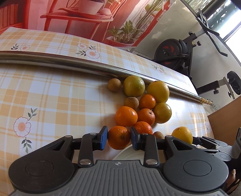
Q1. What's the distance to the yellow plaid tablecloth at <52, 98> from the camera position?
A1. It's roughly 165 mm from the lens.

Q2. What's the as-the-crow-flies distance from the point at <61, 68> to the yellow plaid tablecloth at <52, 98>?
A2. The distance is about 62 mm.

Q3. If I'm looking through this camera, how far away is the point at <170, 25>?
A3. Its depth is about 1075 mm.

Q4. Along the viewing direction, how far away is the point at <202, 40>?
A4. Roughly 938 mm.

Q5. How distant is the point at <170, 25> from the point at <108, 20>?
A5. Just about 988 mm.

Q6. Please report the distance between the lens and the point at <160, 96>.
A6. Roughly 243 mm from the viewpoint.

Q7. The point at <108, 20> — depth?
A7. Somewhere near 585 mm.

